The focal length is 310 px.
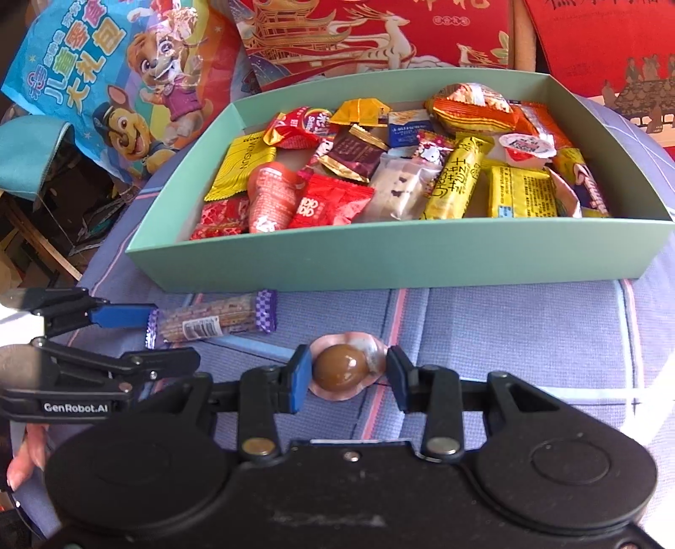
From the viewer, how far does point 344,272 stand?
185 millimetres

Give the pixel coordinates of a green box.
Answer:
(380,262)

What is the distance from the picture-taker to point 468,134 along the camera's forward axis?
238 mm

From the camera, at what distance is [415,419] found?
0.490ft

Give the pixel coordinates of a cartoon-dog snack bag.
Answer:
(105,84)

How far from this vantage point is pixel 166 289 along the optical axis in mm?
227

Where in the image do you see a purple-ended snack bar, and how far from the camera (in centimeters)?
(211, 323), 19.5 centimeters

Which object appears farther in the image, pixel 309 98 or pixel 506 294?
pixel 309 98

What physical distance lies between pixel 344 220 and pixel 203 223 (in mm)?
136

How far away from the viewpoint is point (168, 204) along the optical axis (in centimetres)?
23.6

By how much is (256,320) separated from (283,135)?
0.194 m

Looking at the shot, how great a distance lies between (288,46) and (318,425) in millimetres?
398

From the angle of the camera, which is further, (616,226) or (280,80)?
(280,80)

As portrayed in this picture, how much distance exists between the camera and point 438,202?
195mm

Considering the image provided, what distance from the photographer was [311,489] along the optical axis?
0.045 meters

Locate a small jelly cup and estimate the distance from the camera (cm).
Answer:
(344, 367), 13.3 cm

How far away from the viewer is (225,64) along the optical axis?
14.24 inches

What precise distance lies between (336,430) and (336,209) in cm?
13.9

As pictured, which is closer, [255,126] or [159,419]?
[159,419]

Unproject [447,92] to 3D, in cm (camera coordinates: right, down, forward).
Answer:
(9.0, -17.0, 23.9)

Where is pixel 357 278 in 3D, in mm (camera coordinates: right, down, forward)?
(5, 0, 190)
